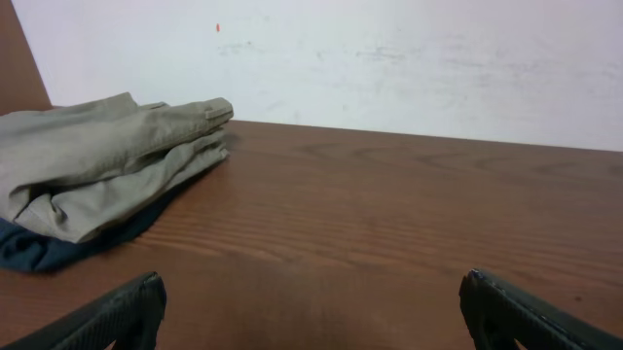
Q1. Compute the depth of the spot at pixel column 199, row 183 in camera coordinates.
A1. Around 43.0cm.

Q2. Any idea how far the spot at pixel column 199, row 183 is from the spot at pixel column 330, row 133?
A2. My estimate is 26.2cm.

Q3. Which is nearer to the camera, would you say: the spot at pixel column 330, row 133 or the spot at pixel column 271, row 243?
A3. the spot at pixel column 271, row 243

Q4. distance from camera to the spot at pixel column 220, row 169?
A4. It's 46.2cm away.

